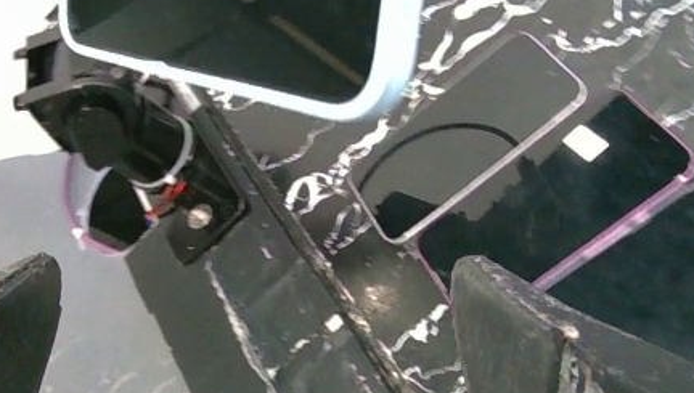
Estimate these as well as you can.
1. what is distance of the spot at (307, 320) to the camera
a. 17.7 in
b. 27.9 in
a
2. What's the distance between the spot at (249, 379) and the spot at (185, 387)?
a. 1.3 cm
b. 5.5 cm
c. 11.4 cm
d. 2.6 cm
b
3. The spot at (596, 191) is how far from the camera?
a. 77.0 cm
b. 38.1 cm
b
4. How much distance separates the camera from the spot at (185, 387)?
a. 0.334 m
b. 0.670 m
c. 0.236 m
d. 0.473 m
d
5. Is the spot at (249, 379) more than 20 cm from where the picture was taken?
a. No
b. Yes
b
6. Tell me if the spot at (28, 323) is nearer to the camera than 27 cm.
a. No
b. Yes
b
